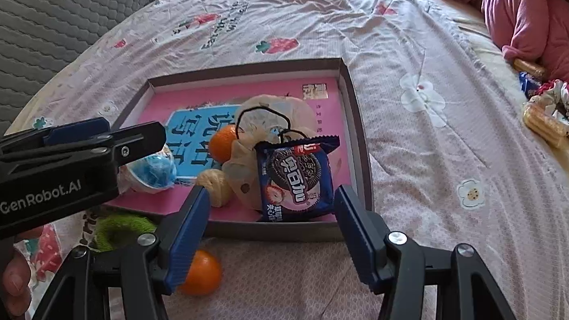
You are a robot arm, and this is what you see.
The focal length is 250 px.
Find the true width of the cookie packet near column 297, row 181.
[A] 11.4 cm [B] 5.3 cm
B
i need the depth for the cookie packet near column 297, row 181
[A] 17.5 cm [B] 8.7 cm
A
